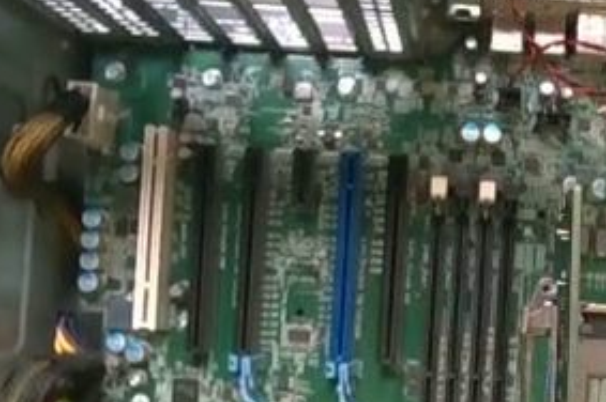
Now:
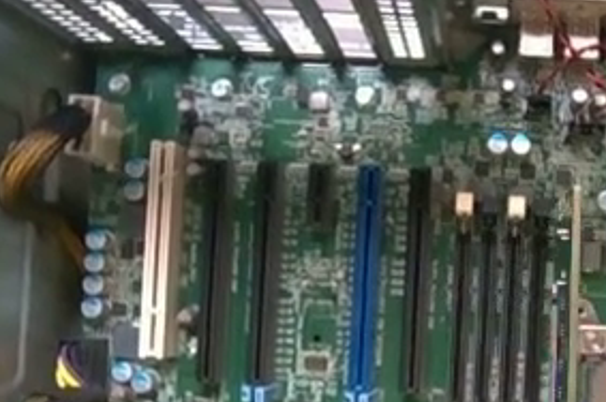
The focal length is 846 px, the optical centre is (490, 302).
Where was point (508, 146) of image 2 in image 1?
[480, 135]
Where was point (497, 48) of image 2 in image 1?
[471, 43]
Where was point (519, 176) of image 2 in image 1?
[490, 163]
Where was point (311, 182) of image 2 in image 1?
[295, 167]
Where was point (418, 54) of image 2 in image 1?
[396, 48]
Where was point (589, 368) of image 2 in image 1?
[554, 342]
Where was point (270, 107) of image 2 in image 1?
[258, 96]
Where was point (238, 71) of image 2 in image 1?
[228, 61]
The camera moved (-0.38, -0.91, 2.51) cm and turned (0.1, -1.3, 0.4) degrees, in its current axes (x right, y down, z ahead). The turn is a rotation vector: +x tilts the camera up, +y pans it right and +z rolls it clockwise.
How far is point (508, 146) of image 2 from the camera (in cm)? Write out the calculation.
In image 1: (480, 135)
Lens distortion: small
Corrected for the turn = (480, 135) rotated by (-0.1, 1.3, -0.4) degrees = (498, 137)
Shift in x = 498 - 508 = -10 px
Pixels from centre = 498 - 490 = 8 px
Depth = (focal length · move right - pixels from centre · move ahead) / shift = (846 · (-0.38) - 8 · 2.51) / (-10) = (-321.48 - 20.08) / (-10) = -341.56 / (-10) = 34.2 cm
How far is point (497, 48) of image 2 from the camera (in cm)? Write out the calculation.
In image 1: (471, 43)
Lens distortion: small
Corrected for the turn = (471, 43) rotated by (-0.1, 1.3, -0.4) degrees = (488, 45)
Shift in x = 488 - 497 = -9 px, too small to triangulate
Depth by eye ≈ 33.4 cm
